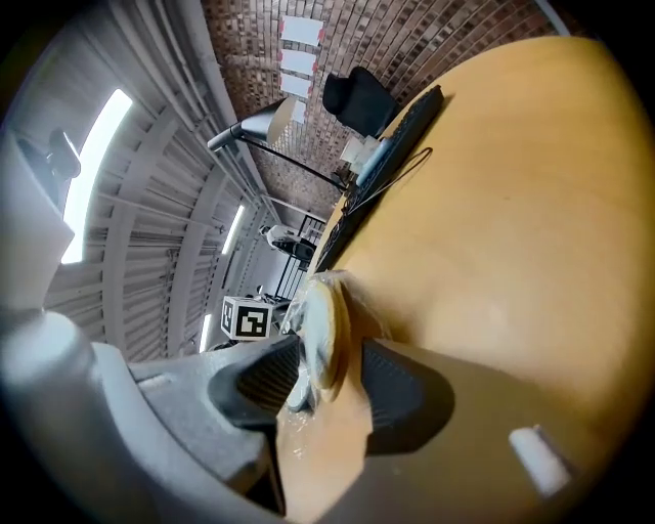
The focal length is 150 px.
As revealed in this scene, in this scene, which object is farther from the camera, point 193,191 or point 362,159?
point 193,191

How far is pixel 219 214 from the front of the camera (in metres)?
3.300

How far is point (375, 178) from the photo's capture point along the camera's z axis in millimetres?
220

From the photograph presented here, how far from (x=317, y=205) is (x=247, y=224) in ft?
8.018

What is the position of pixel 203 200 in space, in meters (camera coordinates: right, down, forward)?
(-2.420, -1.189, 2.365)

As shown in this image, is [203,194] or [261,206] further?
[261,206]

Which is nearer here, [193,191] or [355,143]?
[355,143]

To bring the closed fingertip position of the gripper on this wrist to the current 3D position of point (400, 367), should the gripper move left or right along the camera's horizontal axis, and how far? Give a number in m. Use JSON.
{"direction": "right", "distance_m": 0.040}

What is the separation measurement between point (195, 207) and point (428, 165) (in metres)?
3.581

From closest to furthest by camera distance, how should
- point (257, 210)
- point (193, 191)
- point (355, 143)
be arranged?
point (355, 143) → point (193, 191) → point (257, 210)

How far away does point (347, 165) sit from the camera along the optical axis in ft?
6.635

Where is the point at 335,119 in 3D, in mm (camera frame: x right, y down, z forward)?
(62, -1502, 1282)

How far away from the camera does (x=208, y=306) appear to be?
13.349ft

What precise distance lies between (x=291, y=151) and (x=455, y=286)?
2.792 m

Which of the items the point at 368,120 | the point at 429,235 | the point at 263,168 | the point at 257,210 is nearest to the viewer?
the point at 429,235

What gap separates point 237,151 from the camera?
7.858 feet

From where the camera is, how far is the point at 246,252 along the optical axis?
4.645 metres

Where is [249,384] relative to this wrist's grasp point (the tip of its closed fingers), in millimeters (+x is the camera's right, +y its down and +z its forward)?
(-30, 4, -51)

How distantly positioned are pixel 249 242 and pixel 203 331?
9.698ft

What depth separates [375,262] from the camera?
0.630 ft

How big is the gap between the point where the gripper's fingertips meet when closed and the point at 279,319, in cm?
21.5

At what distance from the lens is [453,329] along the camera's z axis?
0.072 m

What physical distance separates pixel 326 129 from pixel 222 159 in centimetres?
192.3

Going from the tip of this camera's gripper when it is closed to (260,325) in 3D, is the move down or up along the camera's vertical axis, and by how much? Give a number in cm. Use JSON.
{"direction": "down", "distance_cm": 5.8}

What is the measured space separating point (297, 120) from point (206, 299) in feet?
17.053

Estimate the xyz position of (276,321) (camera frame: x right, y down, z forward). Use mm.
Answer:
(-103, 118, 285)

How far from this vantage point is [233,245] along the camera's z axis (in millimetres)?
4460
